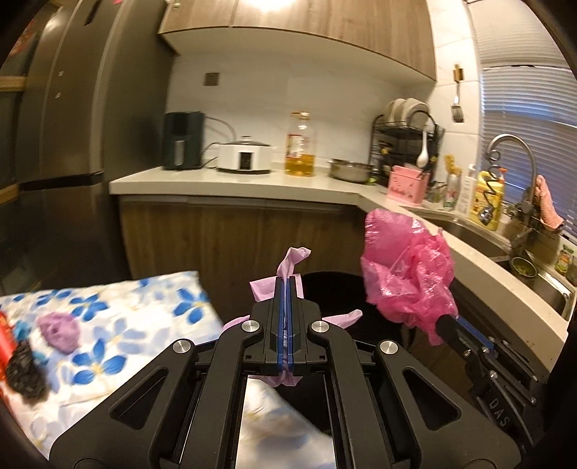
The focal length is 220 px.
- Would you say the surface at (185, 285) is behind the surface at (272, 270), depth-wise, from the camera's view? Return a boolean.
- False
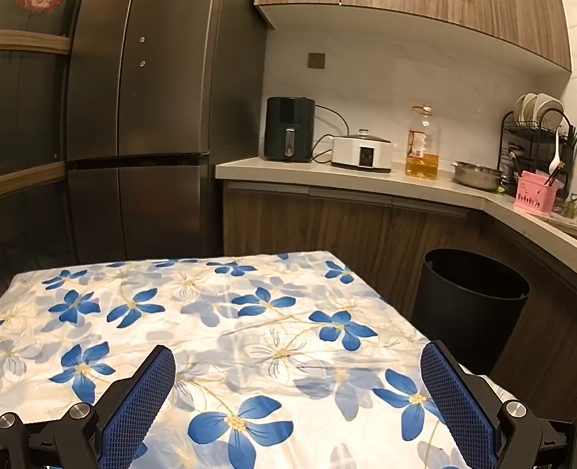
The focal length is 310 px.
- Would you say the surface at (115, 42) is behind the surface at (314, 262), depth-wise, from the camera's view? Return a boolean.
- True
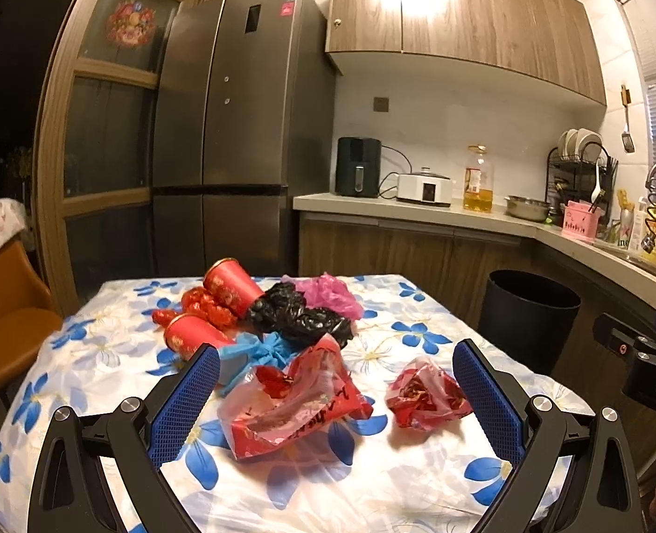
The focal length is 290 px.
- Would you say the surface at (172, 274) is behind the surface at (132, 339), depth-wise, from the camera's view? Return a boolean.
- True
